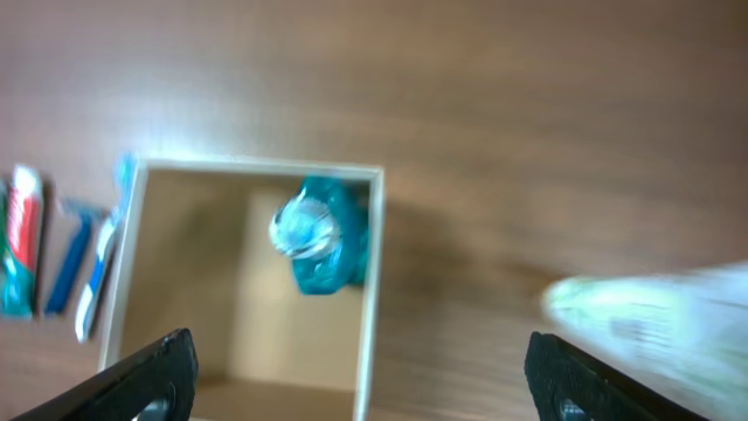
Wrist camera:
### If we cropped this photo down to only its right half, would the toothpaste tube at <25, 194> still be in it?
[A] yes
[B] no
[B]

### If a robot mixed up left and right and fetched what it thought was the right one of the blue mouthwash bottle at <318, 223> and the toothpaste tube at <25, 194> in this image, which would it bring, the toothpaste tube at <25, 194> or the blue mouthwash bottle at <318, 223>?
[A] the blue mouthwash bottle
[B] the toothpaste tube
[B]

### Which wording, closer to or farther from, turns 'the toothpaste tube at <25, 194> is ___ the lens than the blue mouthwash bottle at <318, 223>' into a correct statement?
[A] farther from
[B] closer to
[A]

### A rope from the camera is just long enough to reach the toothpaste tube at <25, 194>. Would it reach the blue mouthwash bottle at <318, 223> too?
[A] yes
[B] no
[A]

